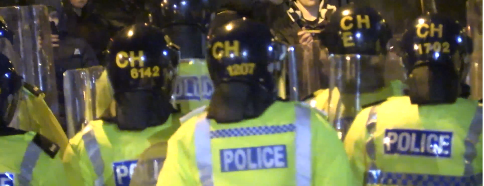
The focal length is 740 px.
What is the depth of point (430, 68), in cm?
280.6
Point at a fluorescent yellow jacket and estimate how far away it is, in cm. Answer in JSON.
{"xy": [364, 97], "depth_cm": 344.2}
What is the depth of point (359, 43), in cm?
322.5
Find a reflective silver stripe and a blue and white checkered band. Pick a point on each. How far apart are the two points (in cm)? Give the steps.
Reflective silver stripe: pixel (371, 146), depth: about 294.1 cm
Blue and white checkered band: pixel (251, 131), depth: about 261.3 cm
Difference in the image plane: about 48.6 cm
Depth difference = 294.1 - 261.3 = 32.8 cm
Distance = sqrt(difference in the image plane^2 + depth difference^2) = sqrt(48.6^2 + 32.8^2) = 58.6 cm
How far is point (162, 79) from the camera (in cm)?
293.0
